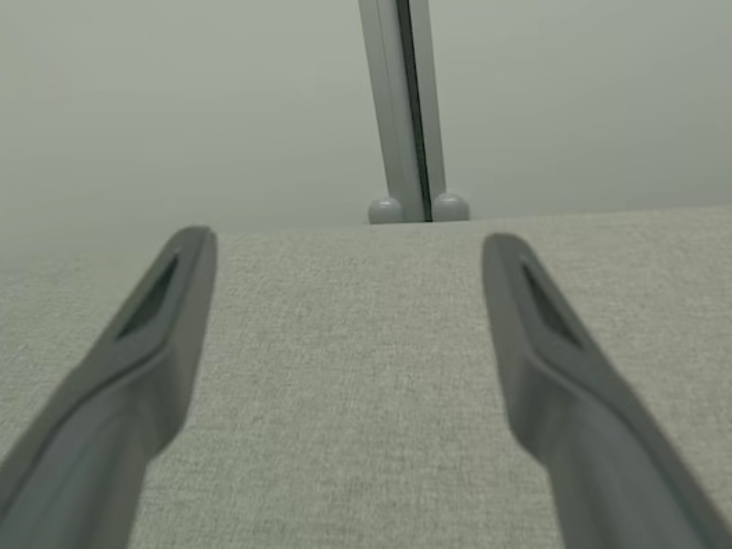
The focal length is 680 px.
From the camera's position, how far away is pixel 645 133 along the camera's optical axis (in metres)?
0.650

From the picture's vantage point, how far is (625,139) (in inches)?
25.85

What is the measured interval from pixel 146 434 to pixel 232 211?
0.718 m

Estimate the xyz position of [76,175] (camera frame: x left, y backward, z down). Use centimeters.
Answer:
(34.4, -79.1, -11.9)

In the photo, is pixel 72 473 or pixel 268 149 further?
pixel 268 149

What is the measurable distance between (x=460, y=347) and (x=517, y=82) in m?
0.410

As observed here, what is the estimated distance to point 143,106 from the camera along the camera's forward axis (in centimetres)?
72.5

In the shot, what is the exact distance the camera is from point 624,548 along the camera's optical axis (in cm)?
6.6

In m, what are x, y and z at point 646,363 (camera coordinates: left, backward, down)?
(-0.118, -0.288, 0.037)

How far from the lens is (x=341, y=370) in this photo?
31.0 centimetres

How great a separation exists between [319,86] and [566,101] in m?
0.246

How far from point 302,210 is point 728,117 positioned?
442 millimetres

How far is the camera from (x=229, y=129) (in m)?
0.723

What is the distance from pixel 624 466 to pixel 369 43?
629mm

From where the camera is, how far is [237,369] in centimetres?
32.3

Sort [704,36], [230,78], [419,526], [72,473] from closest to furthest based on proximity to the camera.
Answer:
1. [72,473]
2. [419,526]
3. [704,36]
4. [230,78]

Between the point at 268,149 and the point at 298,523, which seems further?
the point at 268,149

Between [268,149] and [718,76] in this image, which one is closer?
[718,76]

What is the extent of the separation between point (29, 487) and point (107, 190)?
0.791 m

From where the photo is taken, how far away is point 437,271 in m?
0.380

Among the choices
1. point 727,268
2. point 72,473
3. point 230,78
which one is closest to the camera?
point 72,473

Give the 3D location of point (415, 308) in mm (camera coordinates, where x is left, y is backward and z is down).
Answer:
(-25, -346, 16)

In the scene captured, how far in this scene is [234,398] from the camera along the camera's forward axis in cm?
30.5
